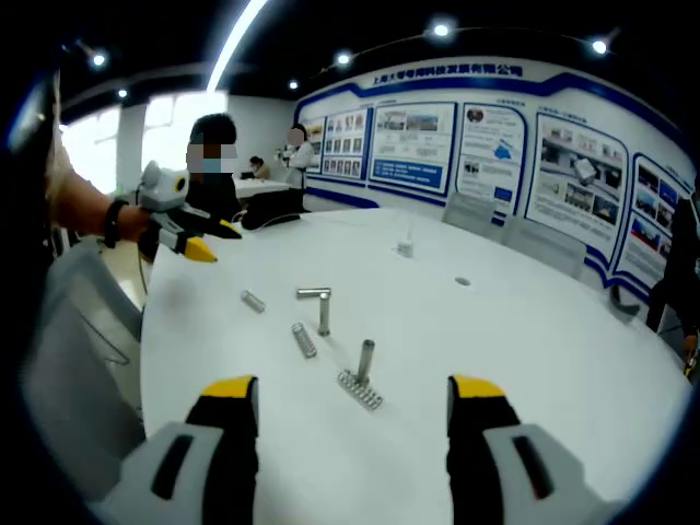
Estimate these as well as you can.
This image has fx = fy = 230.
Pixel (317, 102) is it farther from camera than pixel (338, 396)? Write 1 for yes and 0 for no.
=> 1
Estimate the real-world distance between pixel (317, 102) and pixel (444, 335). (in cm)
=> approx 447 centimeters
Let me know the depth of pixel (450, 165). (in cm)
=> Estimated at 200 centimeters.
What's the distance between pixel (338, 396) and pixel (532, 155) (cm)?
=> That's roughly 221 centimeters.
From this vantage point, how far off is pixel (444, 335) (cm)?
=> The camera is 31 centimeters from pixel (444, 335).
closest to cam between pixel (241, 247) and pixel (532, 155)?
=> Pixel (241, 247) is closest.
